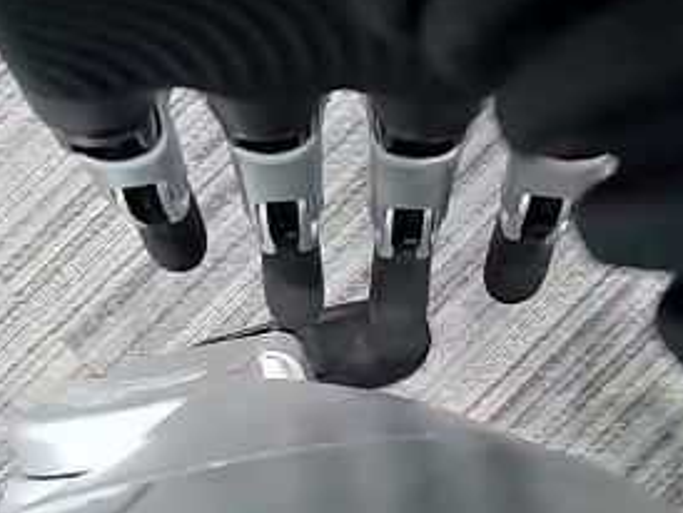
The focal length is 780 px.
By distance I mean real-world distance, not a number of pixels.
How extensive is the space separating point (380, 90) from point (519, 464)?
3.81 inches

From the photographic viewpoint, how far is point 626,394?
49.5cm

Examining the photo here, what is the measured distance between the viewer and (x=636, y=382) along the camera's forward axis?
1.630ft

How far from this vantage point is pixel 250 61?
0.09m

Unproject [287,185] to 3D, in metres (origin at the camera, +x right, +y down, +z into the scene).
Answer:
(-0.010, -0.013, 0.151)

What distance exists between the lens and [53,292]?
0.51 meters

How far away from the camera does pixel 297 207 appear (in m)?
0.16

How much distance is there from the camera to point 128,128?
0.11 meters

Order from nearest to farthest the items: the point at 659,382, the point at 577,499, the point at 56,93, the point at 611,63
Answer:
the point at 611,63, the point at 56,93, the point at 577,499, the point at 659,382

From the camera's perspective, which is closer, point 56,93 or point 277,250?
point 56,93

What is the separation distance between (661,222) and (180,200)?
98 millimetres

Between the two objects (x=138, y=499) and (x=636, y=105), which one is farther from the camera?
(x=138, y=499)

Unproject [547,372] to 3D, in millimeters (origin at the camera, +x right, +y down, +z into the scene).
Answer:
(135, 76, 499)

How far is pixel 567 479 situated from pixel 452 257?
14.48 inches

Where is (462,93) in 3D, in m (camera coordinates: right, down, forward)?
(0.013, -0.017, 0.090)

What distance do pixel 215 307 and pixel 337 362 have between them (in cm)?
8.8

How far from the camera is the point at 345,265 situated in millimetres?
519

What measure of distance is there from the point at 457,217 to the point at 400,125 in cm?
40.6

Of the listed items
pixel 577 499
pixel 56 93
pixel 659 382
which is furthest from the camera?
pixel 659 382

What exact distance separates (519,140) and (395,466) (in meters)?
0.09

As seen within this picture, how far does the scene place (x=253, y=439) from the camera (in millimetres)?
193

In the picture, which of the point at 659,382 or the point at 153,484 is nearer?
the point at 153,484

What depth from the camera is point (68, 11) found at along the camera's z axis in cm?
8.2
